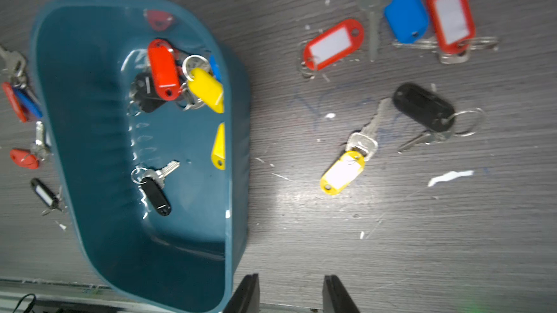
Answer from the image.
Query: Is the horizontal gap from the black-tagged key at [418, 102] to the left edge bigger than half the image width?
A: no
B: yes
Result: B: yes
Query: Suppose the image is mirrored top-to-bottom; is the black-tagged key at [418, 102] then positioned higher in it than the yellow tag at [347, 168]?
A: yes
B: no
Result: B: no
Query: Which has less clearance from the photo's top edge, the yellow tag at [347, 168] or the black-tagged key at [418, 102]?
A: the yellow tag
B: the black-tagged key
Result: B: the black-tagged key
